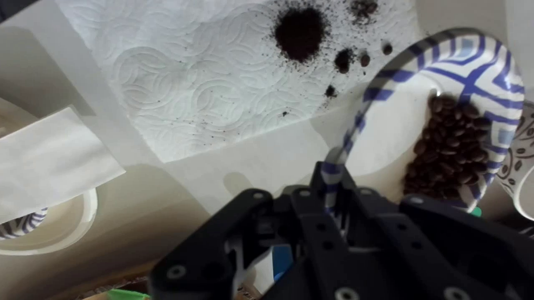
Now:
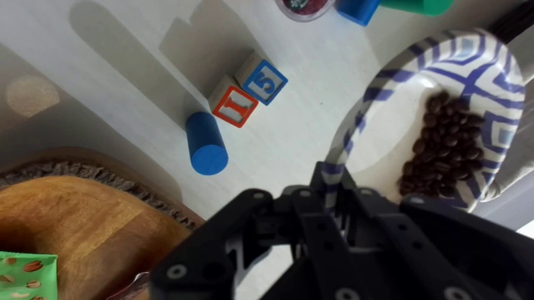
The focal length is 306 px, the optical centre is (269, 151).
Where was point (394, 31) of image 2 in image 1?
hidden
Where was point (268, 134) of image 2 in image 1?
hidden
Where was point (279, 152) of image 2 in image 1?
hidden
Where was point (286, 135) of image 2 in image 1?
hidden
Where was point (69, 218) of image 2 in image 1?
hidden
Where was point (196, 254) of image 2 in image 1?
on the gripper
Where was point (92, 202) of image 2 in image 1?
hidden
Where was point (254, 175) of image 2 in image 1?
hidden
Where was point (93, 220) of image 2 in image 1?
hidden
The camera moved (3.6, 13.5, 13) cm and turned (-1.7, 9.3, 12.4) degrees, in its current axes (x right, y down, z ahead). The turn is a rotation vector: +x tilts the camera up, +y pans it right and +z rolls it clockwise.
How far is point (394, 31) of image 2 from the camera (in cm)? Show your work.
Same point in image 1: hidden, so can't triangulate
Depth ~ 29.8 cm
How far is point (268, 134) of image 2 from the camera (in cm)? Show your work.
Same point in image 1: hidden, so can't triangulate
Depth ~ 31.7 cm
